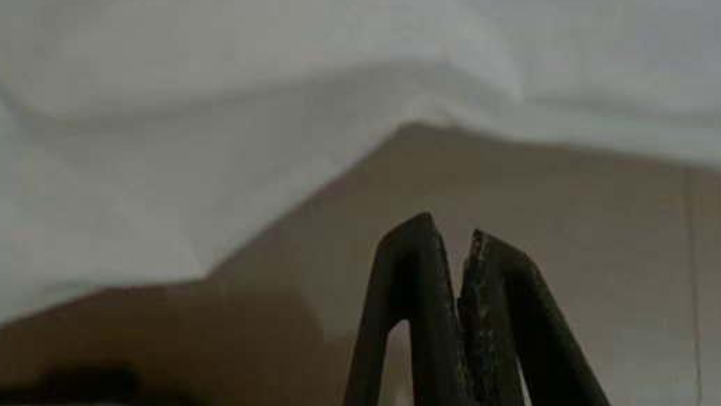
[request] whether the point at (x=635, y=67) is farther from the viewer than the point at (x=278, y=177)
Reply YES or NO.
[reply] NO
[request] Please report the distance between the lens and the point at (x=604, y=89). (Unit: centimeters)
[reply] As far as I can tell, the point at (x=604, y=89) is 25.7cm from the camera.
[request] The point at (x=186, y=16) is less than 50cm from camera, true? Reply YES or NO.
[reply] YES
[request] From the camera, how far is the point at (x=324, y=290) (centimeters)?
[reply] The distance from the camera to the point at (x=324, y=290) comes out to 74.6cm.
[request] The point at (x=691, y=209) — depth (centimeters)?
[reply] Relative to the camera, the point at (x=691, y=209) sits at a depth of 70.8cm.
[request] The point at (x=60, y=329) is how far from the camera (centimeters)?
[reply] Along the camera's viewing axis, the point at (x=60, y=329) is 78.0cm out.
